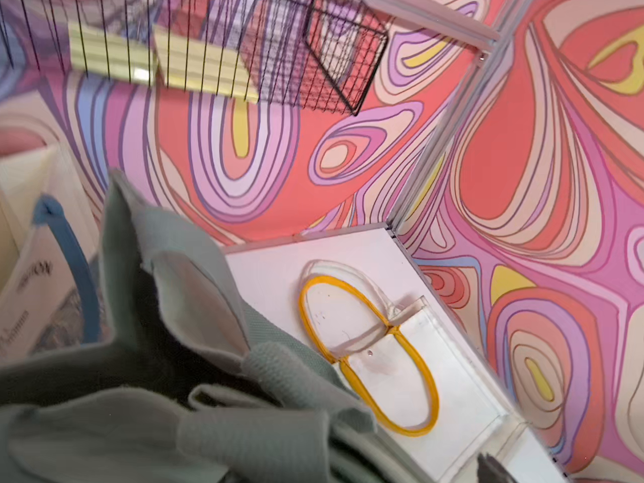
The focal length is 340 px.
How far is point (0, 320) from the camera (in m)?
0.278
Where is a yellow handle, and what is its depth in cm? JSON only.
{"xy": [333, 281], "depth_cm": 73.0}
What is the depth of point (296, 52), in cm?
51.0
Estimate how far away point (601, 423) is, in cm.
65.9
